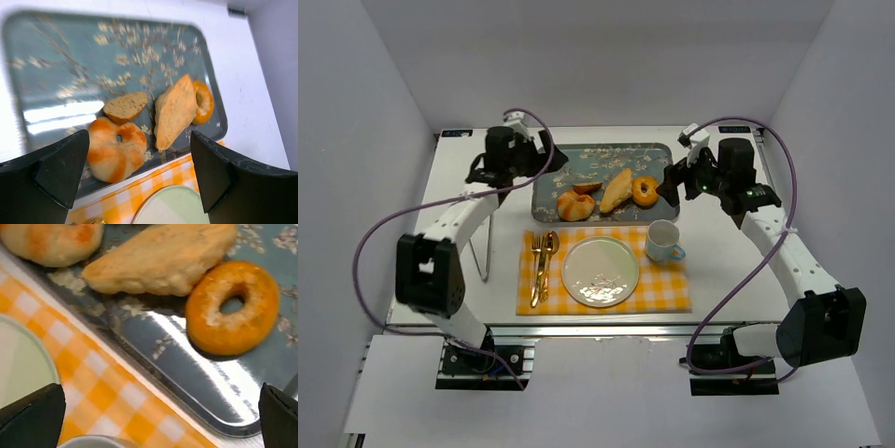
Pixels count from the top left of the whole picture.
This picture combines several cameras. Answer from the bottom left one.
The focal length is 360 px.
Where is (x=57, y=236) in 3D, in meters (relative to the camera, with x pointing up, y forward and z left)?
(0.100, 0.379, 0.092)

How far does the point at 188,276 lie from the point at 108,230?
129mm

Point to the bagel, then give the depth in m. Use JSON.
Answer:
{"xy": [233, 306], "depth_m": 0.378}

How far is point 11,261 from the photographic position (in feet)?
1.368

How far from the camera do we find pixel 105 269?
0.364 metres

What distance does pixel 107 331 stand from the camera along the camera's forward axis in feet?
1.255

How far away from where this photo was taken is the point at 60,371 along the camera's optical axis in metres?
0.377

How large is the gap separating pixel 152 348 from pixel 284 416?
0.263 metres

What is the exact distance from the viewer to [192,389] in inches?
14.21

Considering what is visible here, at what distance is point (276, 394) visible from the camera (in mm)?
130

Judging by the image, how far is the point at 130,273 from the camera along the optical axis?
0.349 metres

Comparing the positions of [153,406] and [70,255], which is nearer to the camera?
[153,406]

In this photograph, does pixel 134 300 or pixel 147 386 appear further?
pixel 134 300

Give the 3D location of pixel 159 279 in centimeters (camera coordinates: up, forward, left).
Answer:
(5.2, 33.7, -1.0)

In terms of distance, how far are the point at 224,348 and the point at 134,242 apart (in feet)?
0.451

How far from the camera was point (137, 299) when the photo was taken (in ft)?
1.285

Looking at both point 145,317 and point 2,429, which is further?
point 145,317

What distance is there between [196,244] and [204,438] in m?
0.183
